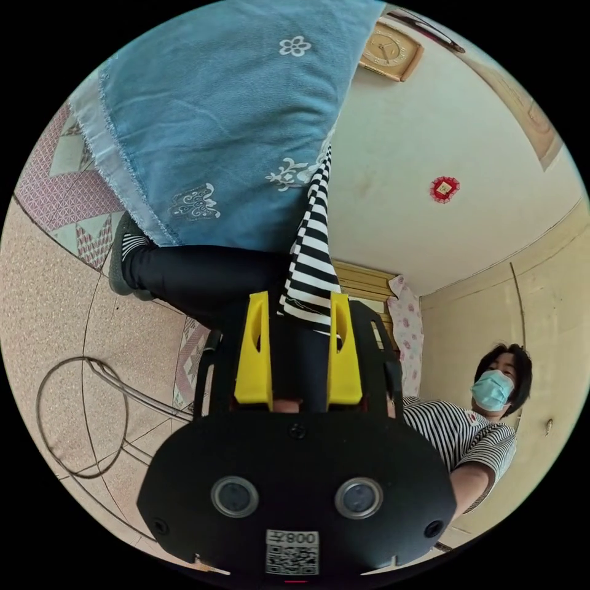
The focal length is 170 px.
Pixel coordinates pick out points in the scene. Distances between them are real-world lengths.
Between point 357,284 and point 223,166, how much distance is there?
7.642 feet

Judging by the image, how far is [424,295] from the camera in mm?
3107

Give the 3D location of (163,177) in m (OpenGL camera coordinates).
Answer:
(-0.203, 0.185, -0.174)

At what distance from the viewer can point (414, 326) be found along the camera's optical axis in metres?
2.248

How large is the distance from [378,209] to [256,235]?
156.9cm

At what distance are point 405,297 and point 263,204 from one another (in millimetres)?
2728

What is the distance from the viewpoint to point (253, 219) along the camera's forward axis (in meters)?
0.298

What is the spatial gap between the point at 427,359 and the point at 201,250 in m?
3.786

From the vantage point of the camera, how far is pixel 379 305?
2286mm

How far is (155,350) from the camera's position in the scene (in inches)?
26.32

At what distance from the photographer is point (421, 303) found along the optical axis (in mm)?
3144

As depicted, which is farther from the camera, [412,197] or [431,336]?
[431,336]

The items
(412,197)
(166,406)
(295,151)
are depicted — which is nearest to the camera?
(295,151)

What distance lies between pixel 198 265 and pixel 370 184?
58.55 inches

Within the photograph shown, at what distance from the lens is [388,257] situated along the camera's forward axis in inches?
83.84

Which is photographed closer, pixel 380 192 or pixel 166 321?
pixel 166 321

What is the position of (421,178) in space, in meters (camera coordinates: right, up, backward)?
(0.999, 0.978, -0.966)

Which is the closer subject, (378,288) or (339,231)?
(339,231)

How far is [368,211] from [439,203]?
0.718m

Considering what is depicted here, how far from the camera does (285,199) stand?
251 millimetres

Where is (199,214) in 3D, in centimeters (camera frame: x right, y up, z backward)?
(-18.8, 16.4, -27.8)

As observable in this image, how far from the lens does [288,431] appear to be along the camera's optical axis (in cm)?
4.7

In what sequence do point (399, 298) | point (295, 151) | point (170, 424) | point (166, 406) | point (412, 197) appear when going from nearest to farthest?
point (295, 151), point (166, 406), point (170, 424), point (412, 197), point (399, 298)
